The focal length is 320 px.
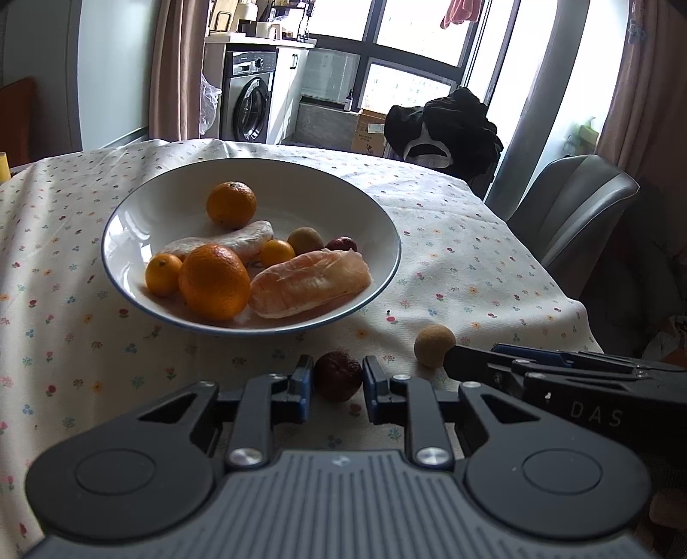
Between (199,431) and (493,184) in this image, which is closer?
(199,431)

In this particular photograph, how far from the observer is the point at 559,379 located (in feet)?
0.291

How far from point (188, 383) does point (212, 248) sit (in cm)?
7.2

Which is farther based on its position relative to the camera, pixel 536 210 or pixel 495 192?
pixel 495 192

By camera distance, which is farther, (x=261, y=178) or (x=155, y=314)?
(x=261, y=178)

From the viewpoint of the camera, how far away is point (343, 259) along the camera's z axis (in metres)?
0.187

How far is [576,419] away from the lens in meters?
0.077

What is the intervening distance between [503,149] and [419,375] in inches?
50.41

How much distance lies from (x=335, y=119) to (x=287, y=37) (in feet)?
2.665

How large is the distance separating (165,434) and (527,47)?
1.818 meters

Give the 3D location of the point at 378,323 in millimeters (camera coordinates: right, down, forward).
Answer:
(25, 23, 205)

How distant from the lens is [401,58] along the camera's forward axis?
2.048m

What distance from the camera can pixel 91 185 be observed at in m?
0.268

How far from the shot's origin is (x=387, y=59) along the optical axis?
207.9 centimetres

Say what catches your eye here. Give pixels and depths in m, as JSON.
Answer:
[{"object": "dark red wrinkled fruit", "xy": [338, 374], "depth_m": 0.132}, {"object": "round tan fruit", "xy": [434, 345], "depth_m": 0.181}, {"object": "grey chair", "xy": [572, 207], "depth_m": 0.816}, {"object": "white bowl", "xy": [389, 232], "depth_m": 0.224}]

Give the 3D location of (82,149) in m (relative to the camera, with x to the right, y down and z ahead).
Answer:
(-0.722, -0.387, 0.615)

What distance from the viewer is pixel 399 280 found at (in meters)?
0.244

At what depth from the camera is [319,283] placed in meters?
0.179
